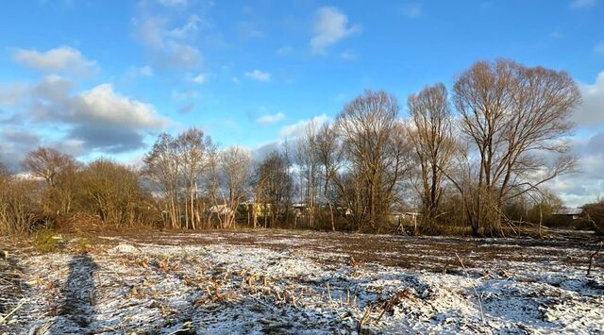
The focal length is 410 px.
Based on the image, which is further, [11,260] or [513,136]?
[513,136]

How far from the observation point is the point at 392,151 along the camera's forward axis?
155ft

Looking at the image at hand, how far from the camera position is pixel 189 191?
57844mm

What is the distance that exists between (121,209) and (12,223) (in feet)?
82.1

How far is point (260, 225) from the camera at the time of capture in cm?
6306

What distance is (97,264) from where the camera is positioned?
13984mm

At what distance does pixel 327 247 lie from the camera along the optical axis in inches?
865

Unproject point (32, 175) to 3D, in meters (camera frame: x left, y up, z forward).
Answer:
(35.81, -1.13, 54.56)

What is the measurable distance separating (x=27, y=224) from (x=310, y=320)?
22830 millimetres

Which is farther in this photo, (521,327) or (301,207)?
(301,207)

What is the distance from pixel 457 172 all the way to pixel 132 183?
36300mm

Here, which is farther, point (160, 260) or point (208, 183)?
point (208, 183)

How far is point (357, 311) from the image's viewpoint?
7668mm

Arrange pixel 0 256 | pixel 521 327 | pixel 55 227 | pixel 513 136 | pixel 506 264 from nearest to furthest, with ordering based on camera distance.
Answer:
1. pixel 521 327
2. pixel 506 264
3. pixel 0 256
4. pixel 55 227
5. pixel 513 136

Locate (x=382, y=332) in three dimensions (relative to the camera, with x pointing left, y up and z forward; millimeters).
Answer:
(-1292, -2645, 6574)

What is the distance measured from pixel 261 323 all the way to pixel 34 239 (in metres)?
18.9

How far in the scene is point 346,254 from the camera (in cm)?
1814

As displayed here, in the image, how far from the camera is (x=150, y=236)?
1299 inches

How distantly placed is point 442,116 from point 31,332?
41071 mm

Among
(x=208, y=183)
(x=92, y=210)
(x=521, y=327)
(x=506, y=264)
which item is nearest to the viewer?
(x=521, y=327)

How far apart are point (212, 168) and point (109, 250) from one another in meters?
41.7

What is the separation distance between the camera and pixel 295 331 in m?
6.80

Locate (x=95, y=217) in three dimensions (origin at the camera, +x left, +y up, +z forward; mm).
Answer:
(18363, -4454, 36562)
